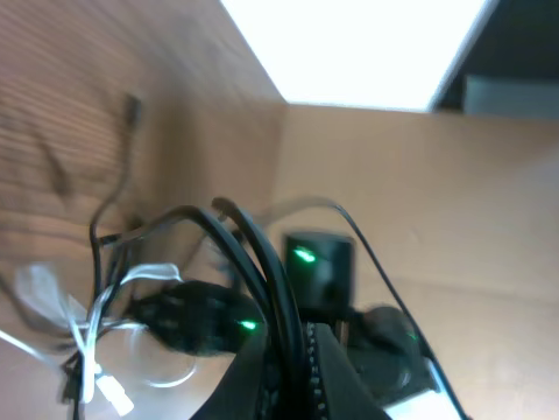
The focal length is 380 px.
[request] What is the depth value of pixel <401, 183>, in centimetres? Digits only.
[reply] 93.3
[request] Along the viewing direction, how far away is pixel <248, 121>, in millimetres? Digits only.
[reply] 743
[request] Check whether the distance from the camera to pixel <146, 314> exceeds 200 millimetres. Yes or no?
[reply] Yes
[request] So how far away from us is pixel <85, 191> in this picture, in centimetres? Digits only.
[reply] 33.8
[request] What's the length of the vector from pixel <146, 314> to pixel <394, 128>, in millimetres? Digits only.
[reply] 767
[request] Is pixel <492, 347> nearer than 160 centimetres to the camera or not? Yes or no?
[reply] Yes
